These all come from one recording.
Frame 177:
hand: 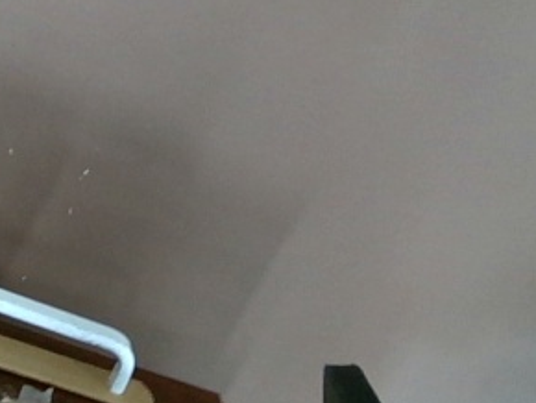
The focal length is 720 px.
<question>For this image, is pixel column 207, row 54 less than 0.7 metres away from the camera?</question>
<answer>yes</answer>
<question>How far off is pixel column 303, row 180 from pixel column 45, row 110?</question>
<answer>0.199 metres</answer>
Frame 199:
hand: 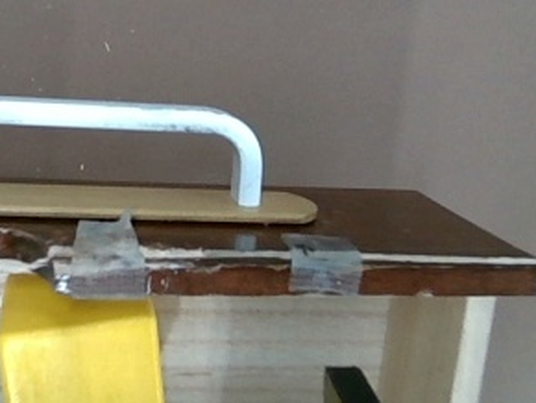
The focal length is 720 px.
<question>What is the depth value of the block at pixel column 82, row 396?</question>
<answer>0.220 metres</answer>
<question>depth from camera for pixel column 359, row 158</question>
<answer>0.405 metres</answer>
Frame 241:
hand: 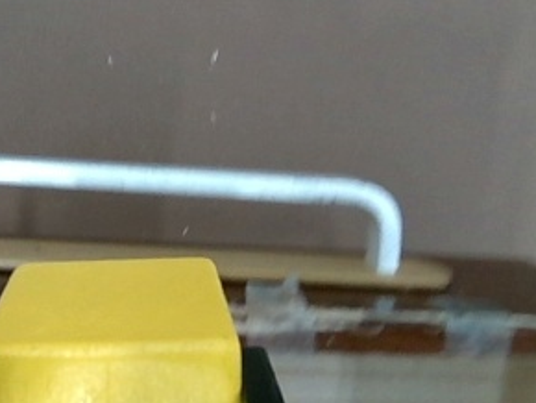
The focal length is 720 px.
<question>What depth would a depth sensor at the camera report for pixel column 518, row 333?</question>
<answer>0.237 metres</answer>
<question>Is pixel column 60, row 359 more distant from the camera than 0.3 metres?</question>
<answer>no</answer>
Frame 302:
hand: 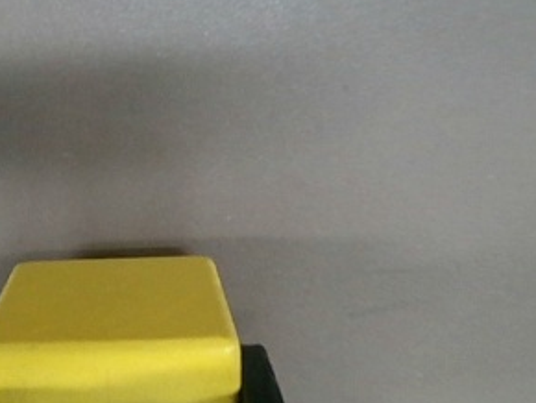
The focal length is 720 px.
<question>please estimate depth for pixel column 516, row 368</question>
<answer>0.214 metres</answer>
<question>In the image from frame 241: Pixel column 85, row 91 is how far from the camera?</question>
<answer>0.363 metres</answer>
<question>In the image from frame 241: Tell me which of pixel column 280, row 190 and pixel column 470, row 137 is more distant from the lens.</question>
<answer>pixel column 470, row 137</answer>
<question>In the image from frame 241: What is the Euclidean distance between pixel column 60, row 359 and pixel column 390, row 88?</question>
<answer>0.304 metres</answer>
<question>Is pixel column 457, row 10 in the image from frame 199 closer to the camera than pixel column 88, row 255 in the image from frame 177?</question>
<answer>yes</answer>
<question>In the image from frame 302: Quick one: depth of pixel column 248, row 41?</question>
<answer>0.179 metres</answer>
